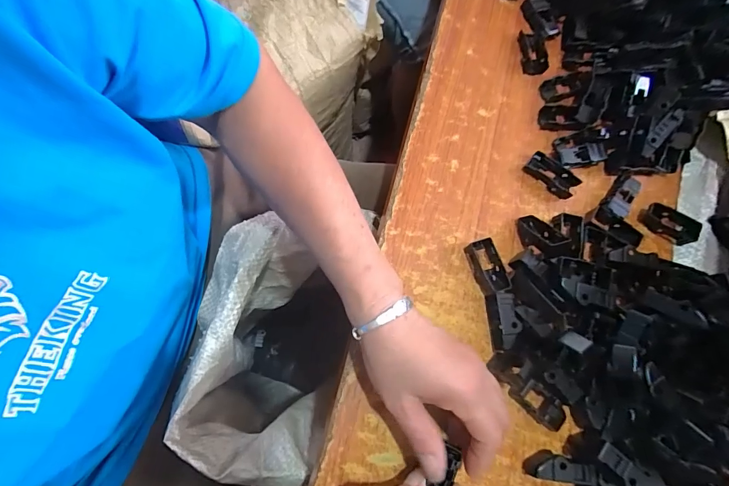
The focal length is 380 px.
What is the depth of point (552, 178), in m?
0.386
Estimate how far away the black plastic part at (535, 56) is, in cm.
42.6
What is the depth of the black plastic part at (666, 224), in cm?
38.3
